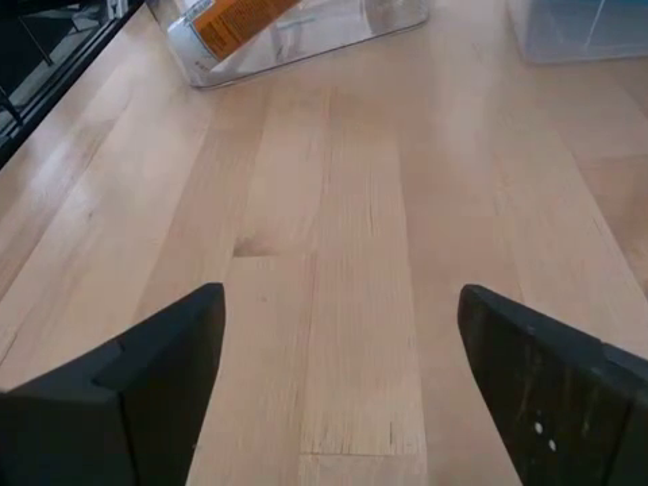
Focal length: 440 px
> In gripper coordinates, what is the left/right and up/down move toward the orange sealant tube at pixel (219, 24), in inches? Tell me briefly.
It's 3 in to the left and 4 in up.
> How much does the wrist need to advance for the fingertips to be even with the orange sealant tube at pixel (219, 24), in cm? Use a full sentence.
The orange sealant tube at pixel (219, 24) lies ahead of the gripper tips, along the gripper axis, by 30 cm.
